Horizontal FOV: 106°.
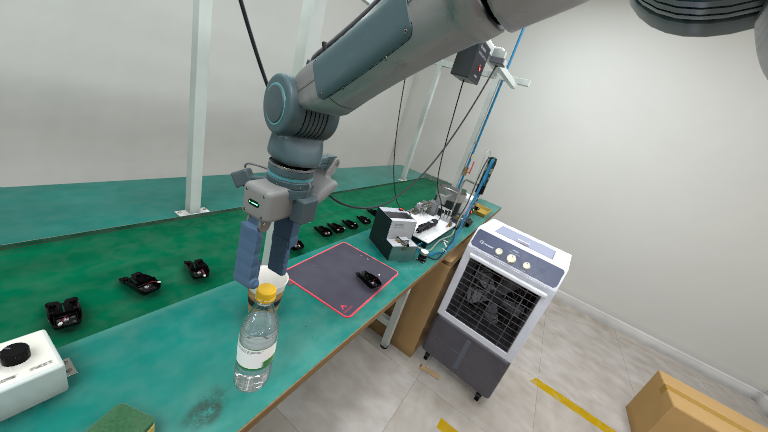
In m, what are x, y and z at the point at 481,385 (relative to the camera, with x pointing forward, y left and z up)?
(1.505, -0.508, -0.882)

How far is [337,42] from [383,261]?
88.3cm

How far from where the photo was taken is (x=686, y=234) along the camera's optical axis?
2338 mm

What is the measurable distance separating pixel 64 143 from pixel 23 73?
10.79 inches

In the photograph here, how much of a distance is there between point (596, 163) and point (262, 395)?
3.03 metres

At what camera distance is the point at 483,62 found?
112.0 centimetres

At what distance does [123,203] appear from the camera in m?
0.95

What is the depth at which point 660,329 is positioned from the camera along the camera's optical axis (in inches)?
99.63

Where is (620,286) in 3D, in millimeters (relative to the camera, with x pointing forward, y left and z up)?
(2625, -2147, -640)

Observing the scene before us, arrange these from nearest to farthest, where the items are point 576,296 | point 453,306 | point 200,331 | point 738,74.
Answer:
point 200,331 → point 453,306 → point 738,74 → point 576,296

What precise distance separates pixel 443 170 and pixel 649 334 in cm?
241.7

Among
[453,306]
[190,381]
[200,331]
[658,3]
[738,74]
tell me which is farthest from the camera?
[738,74]

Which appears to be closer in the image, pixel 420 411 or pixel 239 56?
pixel 420 411

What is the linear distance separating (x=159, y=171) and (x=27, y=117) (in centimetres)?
50.1

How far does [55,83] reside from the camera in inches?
44.89

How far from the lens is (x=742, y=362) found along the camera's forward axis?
7.545 feet

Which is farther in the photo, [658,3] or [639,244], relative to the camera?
[639,244]

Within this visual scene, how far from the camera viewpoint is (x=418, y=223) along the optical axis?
1.46 meters

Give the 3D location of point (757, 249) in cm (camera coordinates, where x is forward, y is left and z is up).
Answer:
(215.2, -278.0, -24.9)

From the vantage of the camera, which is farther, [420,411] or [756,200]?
[756,200]

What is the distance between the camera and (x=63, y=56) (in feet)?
3.70

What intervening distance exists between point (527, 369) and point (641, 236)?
5.381ft

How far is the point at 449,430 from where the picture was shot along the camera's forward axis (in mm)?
1359
